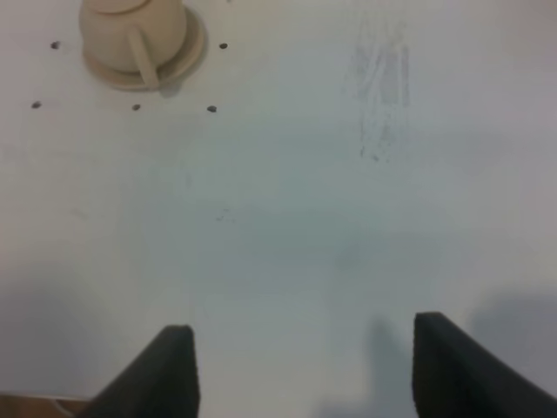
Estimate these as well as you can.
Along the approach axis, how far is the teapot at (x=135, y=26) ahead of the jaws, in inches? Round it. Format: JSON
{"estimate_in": 13}
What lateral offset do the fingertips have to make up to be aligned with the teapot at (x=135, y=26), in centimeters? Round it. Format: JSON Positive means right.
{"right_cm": -10}
